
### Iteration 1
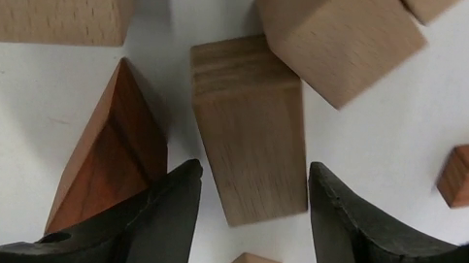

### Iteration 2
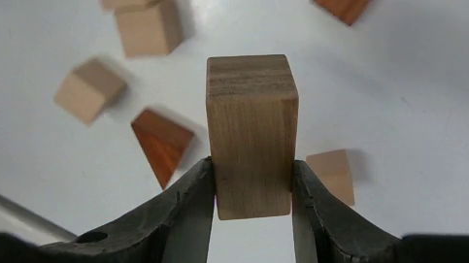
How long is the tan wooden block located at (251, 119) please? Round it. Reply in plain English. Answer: Probably 6 cm.
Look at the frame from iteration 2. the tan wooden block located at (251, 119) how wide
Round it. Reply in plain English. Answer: 3 cm
